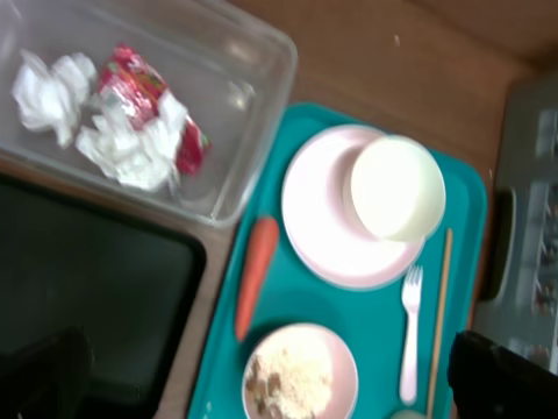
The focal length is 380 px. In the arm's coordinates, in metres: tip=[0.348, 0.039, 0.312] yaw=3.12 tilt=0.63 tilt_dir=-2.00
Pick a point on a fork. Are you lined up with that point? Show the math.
Fork: at (413, 281)
Spot straight below the gripper: (186, 276)
Error right in the image ≈ 0.270 m
Error up in the image ≈ -0.007 m
Image right, in the arm's axes = (cos(yaw), sin(yaw)) = (cos(3.12), sin(3.12)) = (-1.000, 0.022)
Image up, in the arm's axes = (-sin(yaw), cos(yaw)) = (-0.022, -1.000)
Move = error right × image right + error up × image up = 0.270 × (-1.000, 0.022) + (-0.007) × (-0.022, -1.000) = (-0.270, 0.013) m
Target = tip + move = (0.348, 0.039) + (-0.270, 0.013) = (0.078, 0.052) m
Distance to move = √((-0.270)² + 0.013²) = 0.270 m
Lined up (within 0.02 m)? 0.270 ≥ 0.02, so no
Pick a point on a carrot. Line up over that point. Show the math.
Carrot: at (265, 232)
Spot straight below the gripper: (186, 276)
Error right in the image ≈ 0.079 m
Error up in the image ≈ 0.047 m
Image right, in the arm's axes = (cos(yaw), sin(yaw)) = (cos(3.12), sin(3.12)) = (-1.000, 0.022)
Image up, in the arm's axes = (-sin(yaw), cos(yaw)) = (-0.022, -1.000)
Move = error right × image right + error up × image up = 0.079 × (-1.000, 0.022) + 0.047 × (-0.022, -1.000) = (-0.080, -0.045) m
Target = tip + move = (0.348, 0.039) + (-0.080, -0.045) = (0.268, -0.006) m
Distance to move = √((-0.080)² + (-0.045)²) = 0.092 m
Lined up to begin with (within 0.02 m)? 0.092 ≥ 0.02, so no
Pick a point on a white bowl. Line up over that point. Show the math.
White bowl: at (345, 397)
Spot straight below the gripper: (186, 276)
Error right in the image ≈ 0.165 m
Error up in the image ≈ -0.124 m
Image right, in the arm's axes = (cos(yaw), sin(yaw)) = (cos(3.12), sin(3.12)) = (-1.000, 0.022)
Image up, in the arm's axes = (-sin(yaw), cos(yaw)) = (-0.022, -1.000)
Move = error right × image right + error up × image up = 0.165 × (-1.000, 0.022) + (-0.124) × (-0.022, -1.000) = (-0.162, 0.128) m
Target = tip + move = (0.348, 0.039) + (-0.162, 0.128) = (0.186, 0.167) m
Distance to move = √((-0.162)² + 0.128²) = 0.206 m
Lined up to begin with (within 0.02 m)? 0.206 ≥ 0.02, so no
